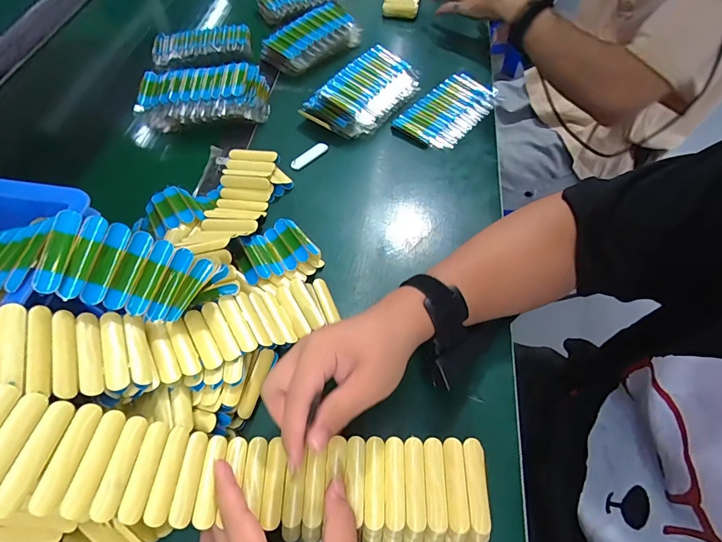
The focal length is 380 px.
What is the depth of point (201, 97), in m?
0.521
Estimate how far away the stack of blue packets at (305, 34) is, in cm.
64.3
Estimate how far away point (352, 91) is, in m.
0.545
